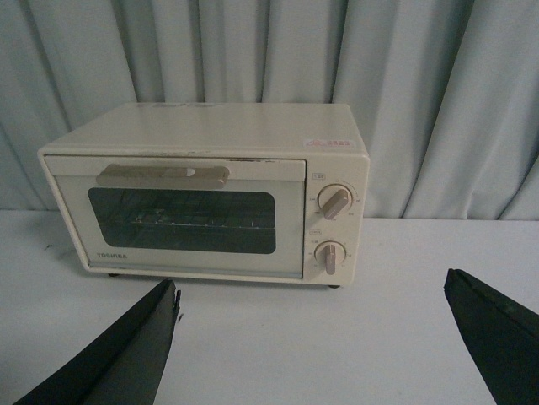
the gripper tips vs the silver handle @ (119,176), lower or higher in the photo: lower
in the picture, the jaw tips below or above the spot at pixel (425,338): above
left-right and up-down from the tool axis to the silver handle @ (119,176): left 16.4 cm and down 7.6 cm
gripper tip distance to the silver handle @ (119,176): 29.8 cm
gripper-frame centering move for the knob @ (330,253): right 6.0 cm and down 16.9 cm
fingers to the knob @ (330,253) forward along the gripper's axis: 23.0 cm
